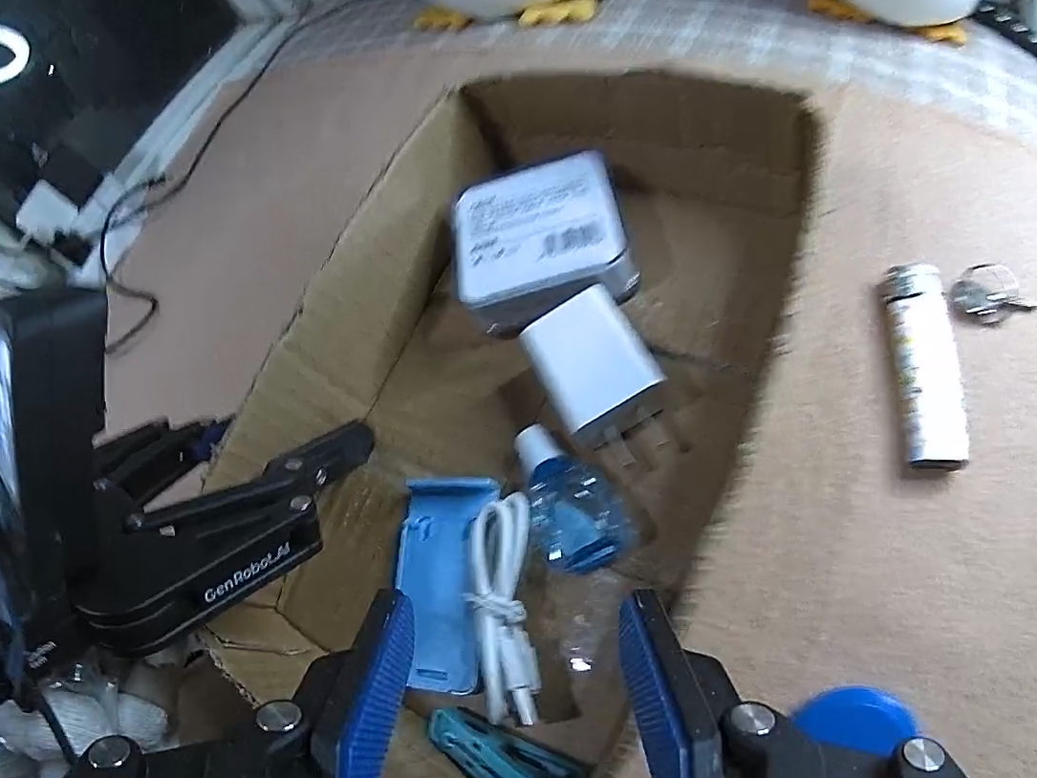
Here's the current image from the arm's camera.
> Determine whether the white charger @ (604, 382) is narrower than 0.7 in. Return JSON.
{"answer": false}
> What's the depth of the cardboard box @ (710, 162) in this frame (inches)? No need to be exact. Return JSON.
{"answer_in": 8}
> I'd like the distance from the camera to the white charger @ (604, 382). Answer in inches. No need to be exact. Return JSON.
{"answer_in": 8}
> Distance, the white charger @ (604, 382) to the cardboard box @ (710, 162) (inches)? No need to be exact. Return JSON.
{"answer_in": 4}
